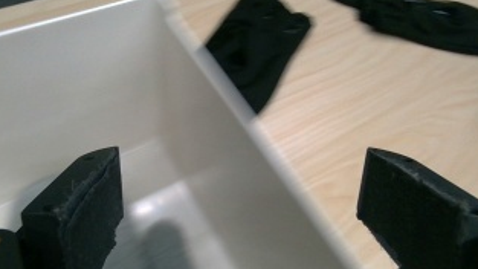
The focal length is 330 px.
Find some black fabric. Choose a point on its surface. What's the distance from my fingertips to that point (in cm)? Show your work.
Where the fingertips would meet: at (240, 168), depth ≈ 11.4 cm
Black fabric: at (258, 35), depth ≈ 36.6 cm
Ahead = object depth - fingertip depth = 36.6 - 11.4 = 25.2 cm
Right of the fingertips ≈ 4.2 cm
Down from the fingertips ≈ -13.0 cm
Total distance = sqrt(ahead^2 + right^2 + down^2) = sqrt(25.2^2 + 4.2^2 + (-13.0)^2) = 28.7 cm
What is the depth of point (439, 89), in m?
0.39
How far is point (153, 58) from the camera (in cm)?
21.2
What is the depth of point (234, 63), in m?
0.35
